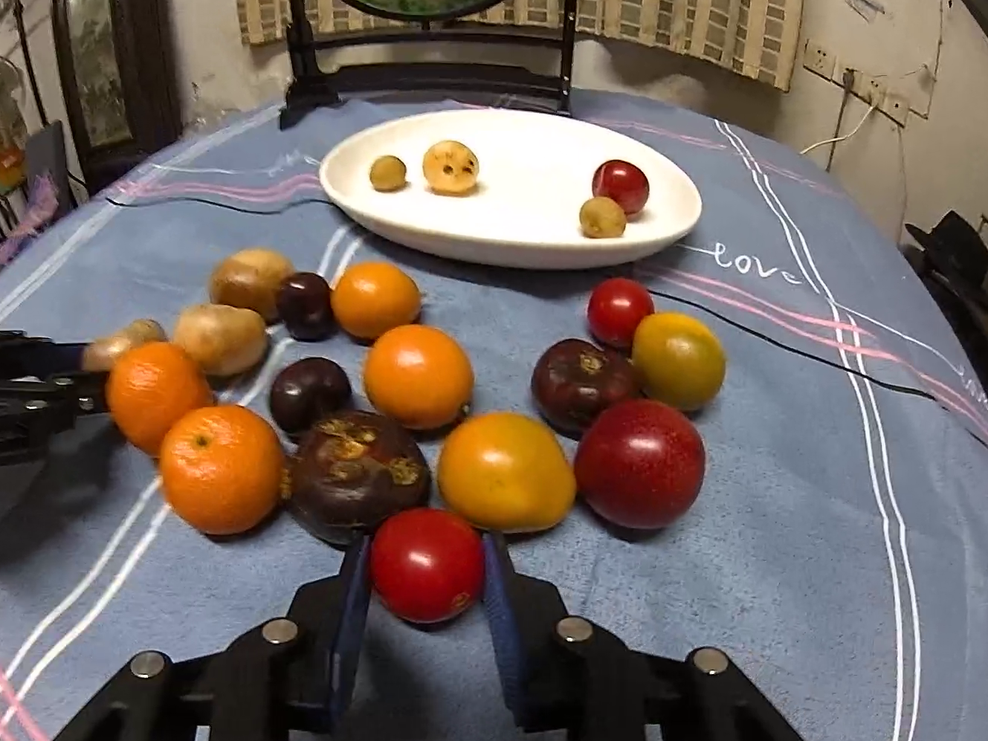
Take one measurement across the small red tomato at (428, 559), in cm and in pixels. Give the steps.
Physical size ≈ 3.1 cm
Edges: (428, 507), (428, 624)
Size in the image = 624 - 507 = 117 px
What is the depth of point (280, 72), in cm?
103.3
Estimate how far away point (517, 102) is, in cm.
48.2
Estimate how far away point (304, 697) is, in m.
0.065
